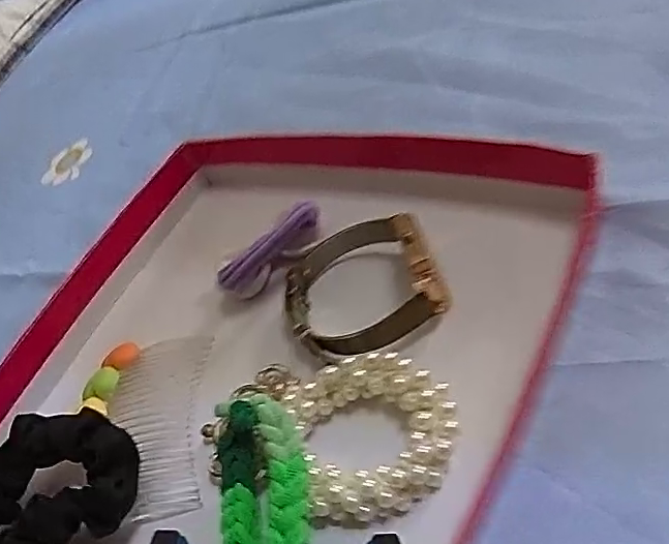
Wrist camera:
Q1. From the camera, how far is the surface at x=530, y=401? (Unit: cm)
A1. Relative to the camera, the surface at x=530, y=401 sits at a depth of 18.4 centimetres.

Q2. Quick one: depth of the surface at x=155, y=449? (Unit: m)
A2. The camera sees the surface at x=155, y=449 at a depth of 0.223 metres.

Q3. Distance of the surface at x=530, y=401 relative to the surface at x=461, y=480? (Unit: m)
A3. The segment joining the surface at x=461, y=480 and the surface at x=530, y=401 has a length of 0.032 metres.

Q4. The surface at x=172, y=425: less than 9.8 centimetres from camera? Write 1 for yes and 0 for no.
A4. 0

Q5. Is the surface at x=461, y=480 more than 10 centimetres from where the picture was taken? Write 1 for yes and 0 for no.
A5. 1

